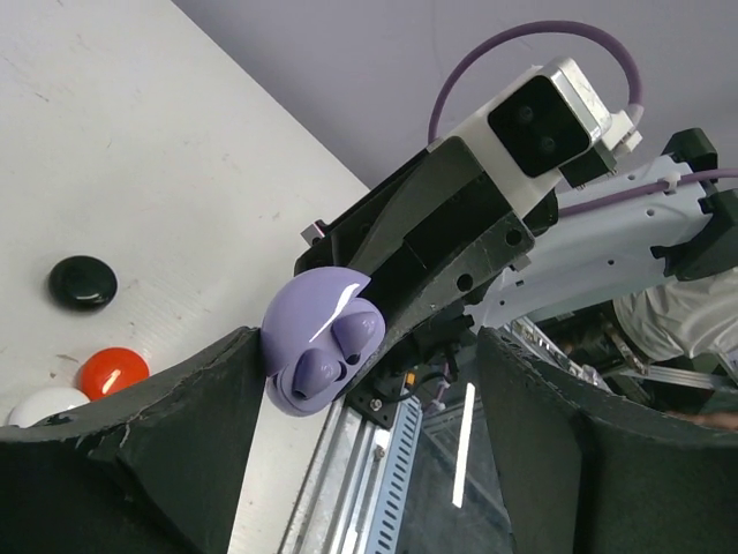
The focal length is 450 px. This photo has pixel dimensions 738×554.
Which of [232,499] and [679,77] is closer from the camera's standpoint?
[232,499]

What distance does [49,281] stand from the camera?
1.194ft

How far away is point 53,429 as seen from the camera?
0.205 ft

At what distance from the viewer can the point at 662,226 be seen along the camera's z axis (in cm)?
35.5

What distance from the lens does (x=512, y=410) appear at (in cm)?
10.9

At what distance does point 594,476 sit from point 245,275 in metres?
0.467

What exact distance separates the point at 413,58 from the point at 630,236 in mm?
428

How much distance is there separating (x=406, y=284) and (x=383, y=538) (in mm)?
367

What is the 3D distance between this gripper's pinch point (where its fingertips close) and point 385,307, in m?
0.048

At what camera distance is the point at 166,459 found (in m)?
0.079

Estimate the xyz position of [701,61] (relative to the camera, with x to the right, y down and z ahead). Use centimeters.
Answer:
(42.7, -28.2, 57.4)

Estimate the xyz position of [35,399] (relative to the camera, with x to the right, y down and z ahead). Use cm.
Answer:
(-23.6, 8.4, 31.6)

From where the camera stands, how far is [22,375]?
325 millimetres

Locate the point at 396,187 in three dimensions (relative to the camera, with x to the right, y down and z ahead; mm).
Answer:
(13, -45, 218)

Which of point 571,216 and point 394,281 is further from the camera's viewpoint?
point 571,216

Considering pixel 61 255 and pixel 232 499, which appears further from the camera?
pixel 61 255

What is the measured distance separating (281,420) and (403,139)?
484mm

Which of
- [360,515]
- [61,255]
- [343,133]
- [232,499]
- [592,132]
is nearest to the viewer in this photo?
[232,499]

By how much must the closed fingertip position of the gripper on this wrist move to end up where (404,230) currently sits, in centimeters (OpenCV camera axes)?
(1.5, -4.0, 4.8)

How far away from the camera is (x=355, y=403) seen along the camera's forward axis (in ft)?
1.705

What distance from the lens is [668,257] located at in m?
0.402

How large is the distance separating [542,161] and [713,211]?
221 millimetres

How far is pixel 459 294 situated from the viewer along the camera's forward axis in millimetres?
205

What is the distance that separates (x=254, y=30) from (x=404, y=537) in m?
0.714

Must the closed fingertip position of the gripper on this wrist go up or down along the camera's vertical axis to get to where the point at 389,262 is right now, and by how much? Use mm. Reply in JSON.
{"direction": "up", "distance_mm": 28}

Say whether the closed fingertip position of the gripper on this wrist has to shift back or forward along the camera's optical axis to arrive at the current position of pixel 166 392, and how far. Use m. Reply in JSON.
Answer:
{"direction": "back", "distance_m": 0.061}

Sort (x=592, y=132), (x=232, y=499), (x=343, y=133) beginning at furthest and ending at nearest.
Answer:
(x=343, y=133) → (x=592, y=132) → (x=232, y=499)
